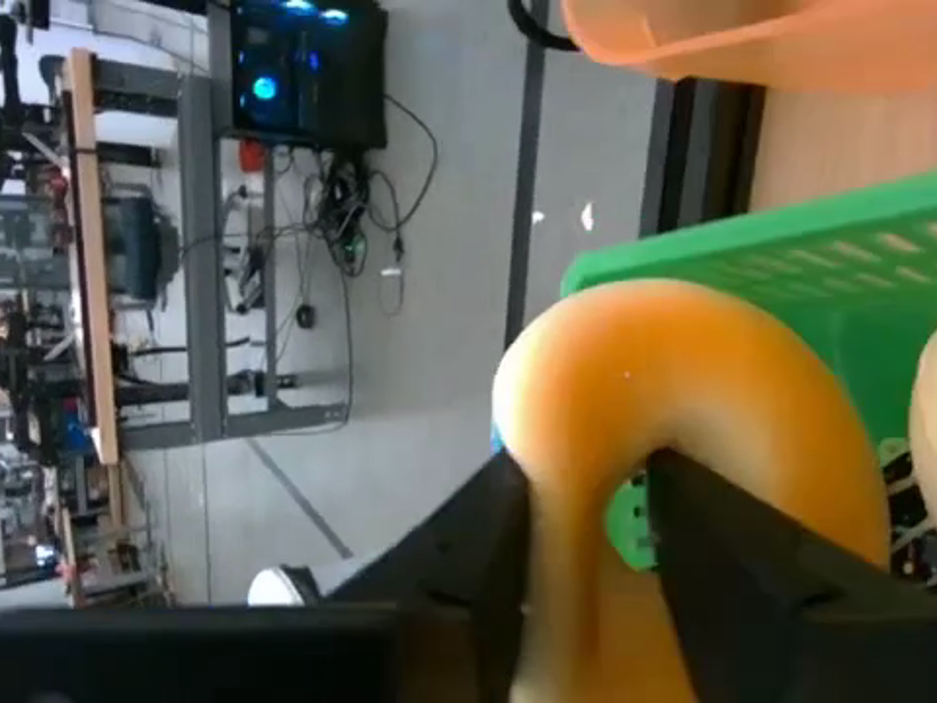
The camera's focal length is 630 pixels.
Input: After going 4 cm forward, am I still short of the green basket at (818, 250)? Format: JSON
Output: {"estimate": false}
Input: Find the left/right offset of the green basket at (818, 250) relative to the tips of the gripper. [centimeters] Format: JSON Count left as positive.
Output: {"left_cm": -4.3}
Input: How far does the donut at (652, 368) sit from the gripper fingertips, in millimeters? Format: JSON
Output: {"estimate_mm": 22}
